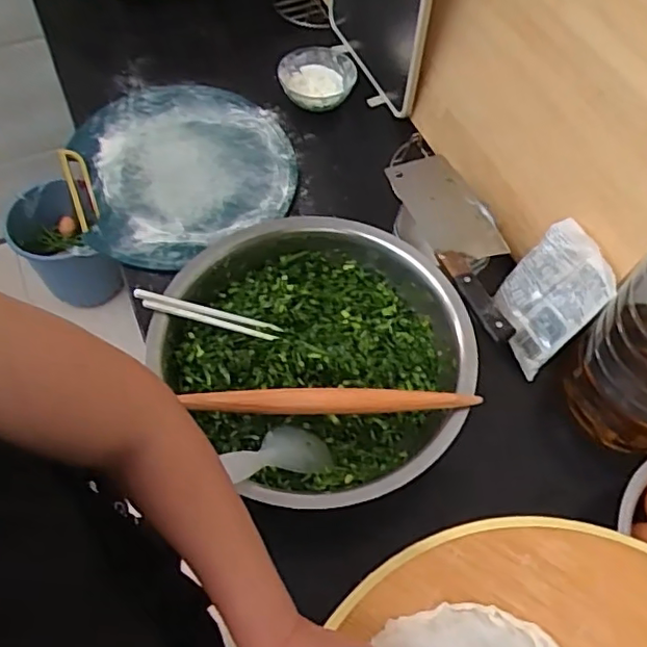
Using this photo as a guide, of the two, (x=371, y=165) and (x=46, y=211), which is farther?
(x=46, y=211)

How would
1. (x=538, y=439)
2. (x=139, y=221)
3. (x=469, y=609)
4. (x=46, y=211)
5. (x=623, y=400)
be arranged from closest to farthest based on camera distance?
(x=469, y=609)
(x=623, y=400)
(x=538, y=439)
(x=139, y=221)
(x=46, y=211)

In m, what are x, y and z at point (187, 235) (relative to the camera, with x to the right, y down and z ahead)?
(-0.182, -0.118, 0.846)

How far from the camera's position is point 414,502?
28.81 inches

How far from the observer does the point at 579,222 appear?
71.9 cm

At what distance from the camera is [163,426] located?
40.3cm

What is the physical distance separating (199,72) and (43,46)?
0.307 meters

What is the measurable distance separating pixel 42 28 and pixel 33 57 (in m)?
0.066

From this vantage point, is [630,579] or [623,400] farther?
[623,400]

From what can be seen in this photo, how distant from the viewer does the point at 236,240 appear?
2.432ft

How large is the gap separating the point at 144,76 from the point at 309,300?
0.553 m

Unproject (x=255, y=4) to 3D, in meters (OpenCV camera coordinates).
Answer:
(-0.119, -0.555, 1.095)

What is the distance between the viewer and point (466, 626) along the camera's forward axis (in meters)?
0.515

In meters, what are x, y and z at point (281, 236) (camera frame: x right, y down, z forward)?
(-0.050, -0.104, 0.752)

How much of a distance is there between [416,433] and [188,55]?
0.833m

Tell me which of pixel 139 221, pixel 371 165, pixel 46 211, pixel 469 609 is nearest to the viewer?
pixel 469 609

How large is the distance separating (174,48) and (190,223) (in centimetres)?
47.3

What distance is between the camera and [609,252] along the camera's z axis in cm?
70.6

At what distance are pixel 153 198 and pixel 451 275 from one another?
1.421ft

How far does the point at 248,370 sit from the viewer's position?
68.3 centimetres

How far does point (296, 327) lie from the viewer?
0.717 metres

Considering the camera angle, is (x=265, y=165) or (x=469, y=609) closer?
(x=469, y=609)

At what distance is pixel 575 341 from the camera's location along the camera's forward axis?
2.364 ft
